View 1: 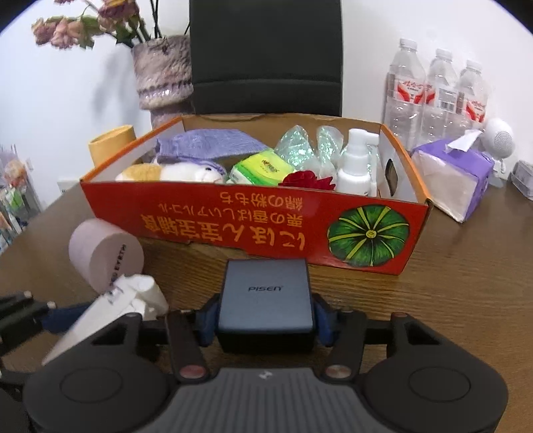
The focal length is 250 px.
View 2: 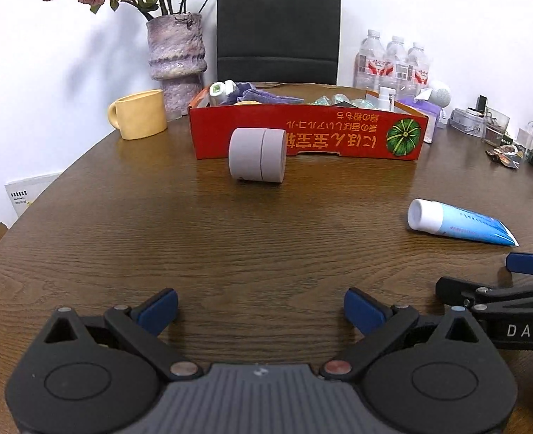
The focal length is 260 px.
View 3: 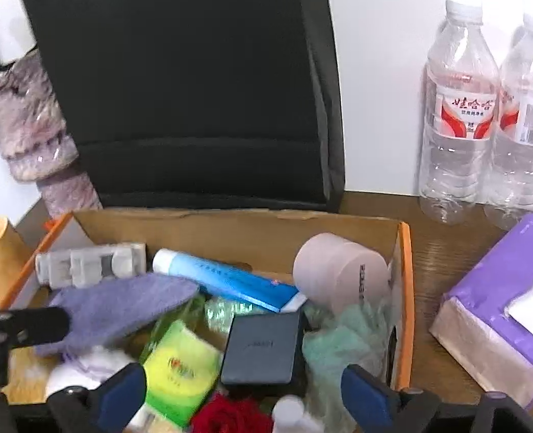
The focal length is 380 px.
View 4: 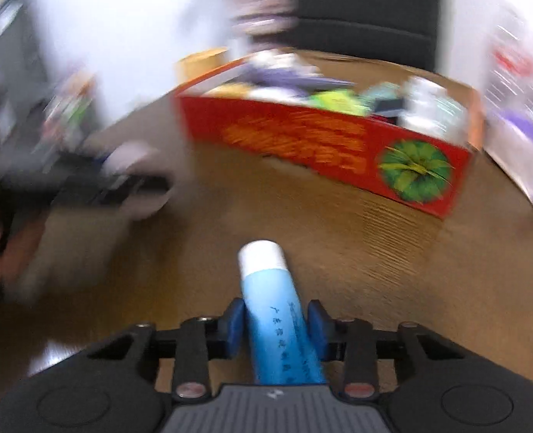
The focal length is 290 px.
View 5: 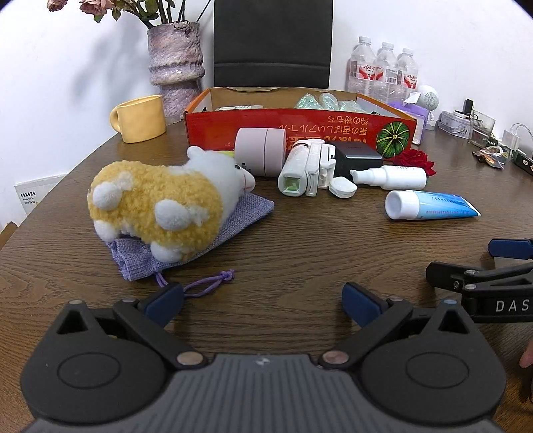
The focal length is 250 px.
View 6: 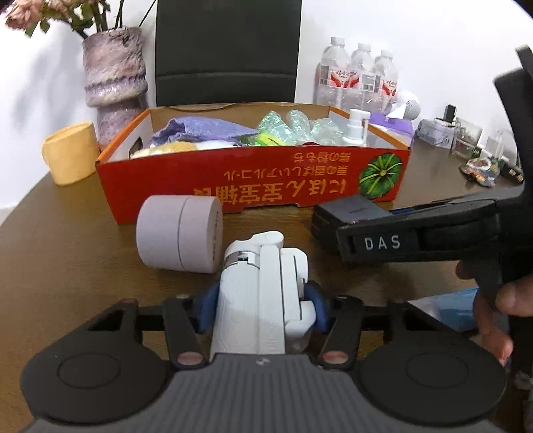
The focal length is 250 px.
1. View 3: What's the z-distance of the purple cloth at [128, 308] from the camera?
Approx. 10.7 inches
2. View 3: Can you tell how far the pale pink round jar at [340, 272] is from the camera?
Approx. 9.9 inches
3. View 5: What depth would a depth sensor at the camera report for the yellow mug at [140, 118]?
Approx. 14.9 inches
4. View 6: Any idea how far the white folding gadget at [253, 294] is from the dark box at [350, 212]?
Approx. 4.4 inches
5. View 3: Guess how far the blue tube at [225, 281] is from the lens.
Approx. 12.1 inches
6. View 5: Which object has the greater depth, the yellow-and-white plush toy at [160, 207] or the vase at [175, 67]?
The vase
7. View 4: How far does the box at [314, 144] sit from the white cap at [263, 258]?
Approx. 5.0 inches
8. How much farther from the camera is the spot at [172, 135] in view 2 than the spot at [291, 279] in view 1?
11.3 inches
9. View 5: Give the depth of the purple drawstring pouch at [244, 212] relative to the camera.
Approx. 8.3 inches
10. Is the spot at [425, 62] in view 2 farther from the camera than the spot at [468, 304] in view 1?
Yes
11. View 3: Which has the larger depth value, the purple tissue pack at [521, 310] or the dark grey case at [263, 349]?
The dark grey case
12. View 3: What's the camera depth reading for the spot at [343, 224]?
Approx. 11.3 inches
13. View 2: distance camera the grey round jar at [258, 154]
Approx. 9.9 inches
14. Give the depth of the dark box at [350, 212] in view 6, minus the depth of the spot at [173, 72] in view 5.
-9.3 inches
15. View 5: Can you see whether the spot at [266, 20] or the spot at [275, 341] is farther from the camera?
The spot at [266, 20]
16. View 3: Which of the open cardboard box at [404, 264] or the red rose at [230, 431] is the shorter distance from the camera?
The red rose
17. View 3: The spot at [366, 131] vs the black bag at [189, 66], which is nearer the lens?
The black bag at [189, 66]
